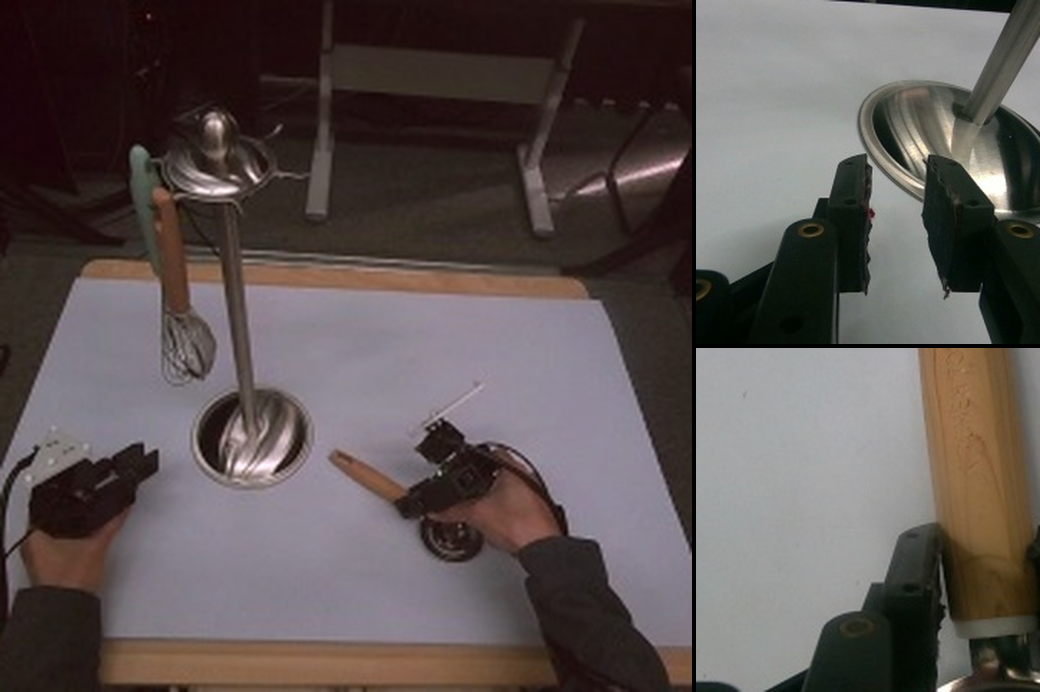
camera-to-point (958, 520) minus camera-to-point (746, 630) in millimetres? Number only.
-54

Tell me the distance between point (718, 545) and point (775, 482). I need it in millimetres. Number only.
29

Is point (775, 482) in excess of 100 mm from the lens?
Yes

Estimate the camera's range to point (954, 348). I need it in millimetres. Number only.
107

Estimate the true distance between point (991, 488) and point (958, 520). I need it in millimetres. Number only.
10

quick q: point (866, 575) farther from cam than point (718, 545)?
No

